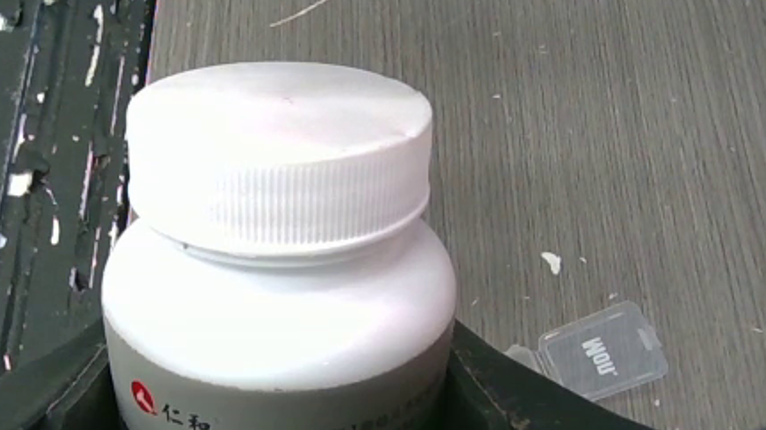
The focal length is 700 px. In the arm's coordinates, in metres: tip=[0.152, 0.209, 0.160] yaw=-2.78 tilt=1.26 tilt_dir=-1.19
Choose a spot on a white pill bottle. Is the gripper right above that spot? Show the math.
White pill bottle: pixel (278, 279)
Going straight down, the gripper lands at: (280, 310)
Offset right in the image ≈ 0.005 m
Offset up in the image ≈ -0.014 m, ignoring height (the point only appears above the landing spot because of the viewpoint)
Image right, in the arm's axes = (cos(yaw), sin(yaw)) = (cos(-2.78), sin(-2.78)) = (-0.935, -0.354)
Image up, in the arm's axes = (-sin(yaw), cos(yaw)) = (0.354, -0.935)
Move = offset right × image right + offset up × image up = 0.005 × (-0.935, -0.354) + (-0.014) × (0.354, -0.935) = (-0.010, 0.011) m
Goal = tip + move = (0.152, 0.209) + (-0.010, 0.011) = (0.142, 0.220) m
Distance to move = √((-0.010)² + 0.011²) = 0.015 m
Lined up (within 0.02 m)? 0.015 < 0.02, so yes
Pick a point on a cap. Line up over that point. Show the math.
Cap: pixel (274, 157)
Going straight down, the gripper lands at: (280, 310)
Offset right in the image ≈ 0.006 m
Offset up in the image ≈ -0.003 m
Image right, in the arm's axes = (cos(yaw), sin(yaw)) = (cos(-2.78), sin(-2.78)) = (-0.935, -0.354)
Image up, in the arm's axes = (-sin(yaw), cos(yaw)) = (0.354, -0.935)
Move = offset right × image right + offset up × image up = 0.006 × (-0.935, -0.354) + (-0.003) × (0.354, -0.935) = (-0.007, 0.001) m
Goal = tip + move = (0.152, 0.209) + (-0.007, 0.001) = (0.145, 0.210) m
Distance to move = √((-0.007)² + 0.001²) = 0.007 m
Lined up already (within 0.02 m)? 0.007 < 0.02, so yes
